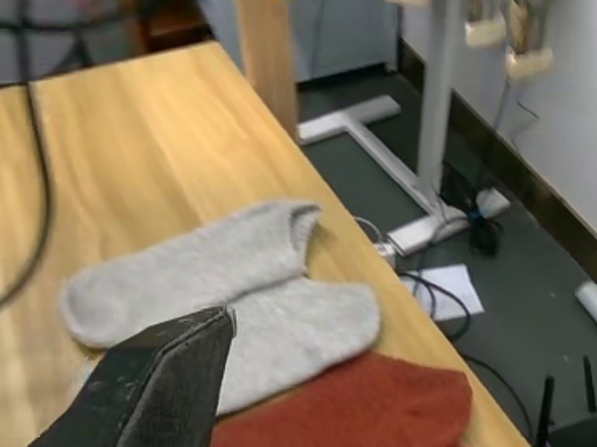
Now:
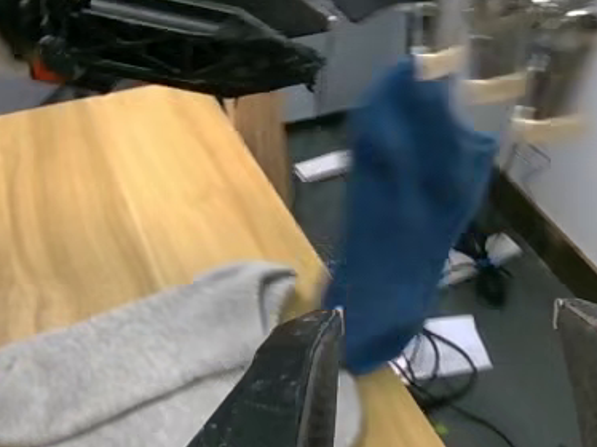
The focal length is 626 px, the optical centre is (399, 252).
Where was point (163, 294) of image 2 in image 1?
[208, 227]
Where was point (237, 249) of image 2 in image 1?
[265, 191]
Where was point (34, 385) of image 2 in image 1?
[113, 298]
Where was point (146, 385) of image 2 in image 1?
[203, 298]
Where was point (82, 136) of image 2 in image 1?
[117, 96]
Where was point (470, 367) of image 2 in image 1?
[464, 313]
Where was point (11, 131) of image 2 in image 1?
[53, 94]
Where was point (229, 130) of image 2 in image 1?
[247, 89]
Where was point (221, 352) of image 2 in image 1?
[262, 270]
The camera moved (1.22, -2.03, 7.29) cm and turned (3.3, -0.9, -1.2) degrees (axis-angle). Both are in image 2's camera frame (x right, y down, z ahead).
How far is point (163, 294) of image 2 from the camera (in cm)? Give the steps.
Match in image 1: (208, 227)
Lens distortion: small
Corrected for the turn = (208, 227) rotated by (-3.3, 0.9, 1.2) degrees = (219, 259)
Parallax in x = 219 - 163 = 56 px
Pixels from centre = 219 - 399 = -180 px
Depth = (focal length * move right - pixels from centre * move ahead) / parallax = (626 * 1.22 - (-180) * 7.29) / 56 = (763.72 - (-1312.2)) / 56 = 2075.92 / 56 = 37.1 cm
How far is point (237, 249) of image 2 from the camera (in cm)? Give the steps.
Match in image 1: (265, 191)
Lens distortion: small
Corrected for the turn = (265, 191) rotated by (-3.3, 0.9, 1.2) degrees = (277, 225)
Parallax in x = 277 - 237 = 40 px
Pixels from centre = 277 - 399 = -122 px
Depth = (focal length * move right - pixels from centre * move ahead) / parallax = (626 * 1.22 - (-122) * 7.29) / 40 = (763.72 - (-889.38)) / 40 = 1653.1 / 40 = 41.3 cm
